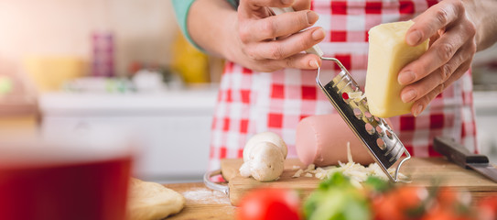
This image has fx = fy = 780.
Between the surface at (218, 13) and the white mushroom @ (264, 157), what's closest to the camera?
the white mushroom @ (264, 157)
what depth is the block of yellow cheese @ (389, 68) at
approximately 84.1cm
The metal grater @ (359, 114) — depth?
approximately 93.2cm
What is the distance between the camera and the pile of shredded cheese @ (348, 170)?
approximately 93.4cm
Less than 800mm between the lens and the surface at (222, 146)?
no
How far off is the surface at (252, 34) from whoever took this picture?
approximately 94.4cm
